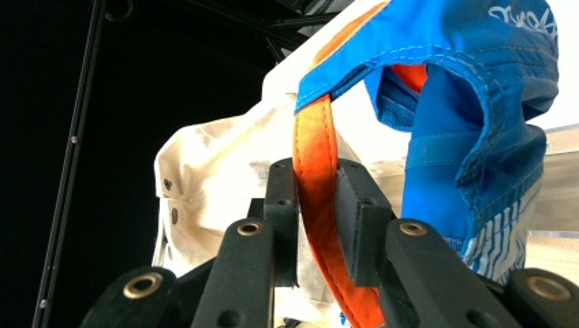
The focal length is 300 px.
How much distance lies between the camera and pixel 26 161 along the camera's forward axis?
1.02 metres

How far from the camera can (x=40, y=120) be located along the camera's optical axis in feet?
3.51

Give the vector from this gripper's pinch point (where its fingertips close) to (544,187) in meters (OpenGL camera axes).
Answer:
(0.194, -0.013, -0.122)

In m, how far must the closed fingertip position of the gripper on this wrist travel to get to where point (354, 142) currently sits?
0.33

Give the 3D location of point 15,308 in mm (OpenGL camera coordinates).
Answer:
(-869, -460, -943)

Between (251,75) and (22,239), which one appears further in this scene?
(251,75)

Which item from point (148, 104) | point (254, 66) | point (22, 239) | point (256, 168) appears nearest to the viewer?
point (256, 168)

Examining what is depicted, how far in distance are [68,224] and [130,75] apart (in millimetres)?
655

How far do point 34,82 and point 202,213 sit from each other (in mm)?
1255

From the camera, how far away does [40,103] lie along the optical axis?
1080mm

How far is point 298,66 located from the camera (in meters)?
0.59

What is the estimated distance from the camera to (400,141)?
357mm

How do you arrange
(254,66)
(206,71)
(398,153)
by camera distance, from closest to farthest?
1. (398,153)
2. (206,71)
3. (254,66)

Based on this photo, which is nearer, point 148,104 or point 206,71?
point 148,104

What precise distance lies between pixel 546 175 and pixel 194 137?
11.26 inches

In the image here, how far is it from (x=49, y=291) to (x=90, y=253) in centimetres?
15.5

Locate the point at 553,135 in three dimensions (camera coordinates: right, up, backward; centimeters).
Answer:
(20.9, 2.2, -23.3)

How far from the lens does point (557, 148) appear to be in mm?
230

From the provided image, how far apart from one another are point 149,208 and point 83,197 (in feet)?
0.77

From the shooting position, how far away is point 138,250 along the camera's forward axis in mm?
1171

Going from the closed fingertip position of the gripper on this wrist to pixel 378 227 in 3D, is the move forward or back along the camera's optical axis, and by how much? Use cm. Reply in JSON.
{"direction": "back", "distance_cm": 3.5}

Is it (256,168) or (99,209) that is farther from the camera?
(99,209)

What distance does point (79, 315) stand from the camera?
3.359 ft

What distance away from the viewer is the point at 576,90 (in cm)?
22.7

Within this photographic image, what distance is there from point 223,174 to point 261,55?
1658 millimetres

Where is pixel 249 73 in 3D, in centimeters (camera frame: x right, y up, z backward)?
(-22.5, 51.3, -168.3)

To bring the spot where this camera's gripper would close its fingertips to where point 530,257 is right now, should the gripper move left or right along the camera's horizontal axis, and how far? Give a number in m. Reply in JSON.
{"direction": "right", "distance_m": 0.188}
